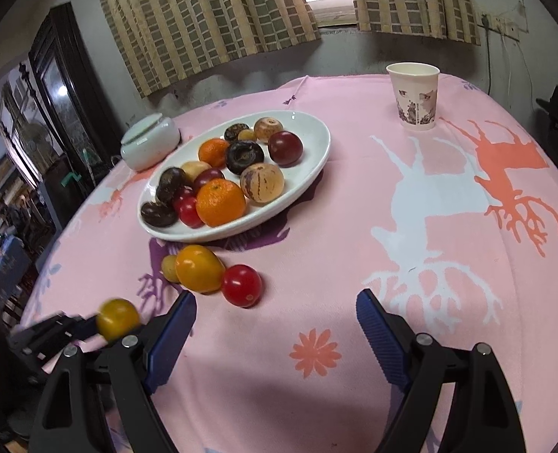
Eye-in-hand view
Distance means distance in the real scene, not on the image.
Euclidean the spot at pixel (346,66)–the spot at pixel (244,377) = 101.0 centimetres
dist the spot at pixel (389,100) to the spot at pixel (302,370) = 39.9 centimetres
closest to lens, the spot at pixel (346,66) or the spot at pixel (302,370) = the spot at pixel (302,370)
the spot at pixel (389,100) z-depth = 31.9 centimetres
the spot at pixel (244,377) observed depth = 13.3 centimetres
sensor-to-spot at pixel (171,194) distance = 22.9 centimetres
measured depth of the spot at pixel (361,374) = 11.4 centimetres
